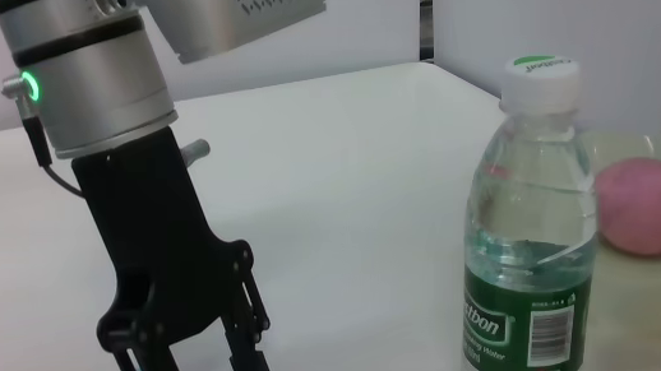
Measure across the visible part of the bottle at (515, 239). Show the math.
Real size ≈ 5.8 cm
Edge pixels: (465, 239), (596, 241)
Size in the image = √((596 - 465)² + (241 - 239)²) = 131 px
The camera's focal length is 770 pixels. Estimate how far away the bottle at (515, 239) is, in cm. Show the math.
Distance = focal length · real size / size in the image = 770 · 5.8 / 131 = 34.1 cm
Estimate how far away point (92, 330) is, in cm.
47.9
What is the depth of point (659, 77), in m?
0.607
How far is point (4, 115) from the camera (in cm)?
84.7
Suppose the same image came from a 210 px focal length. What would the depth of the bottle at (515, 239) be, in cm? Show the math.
Distance = focal length · real size / size in the image = 210 · 5.8 / 131 = 9.3 cm
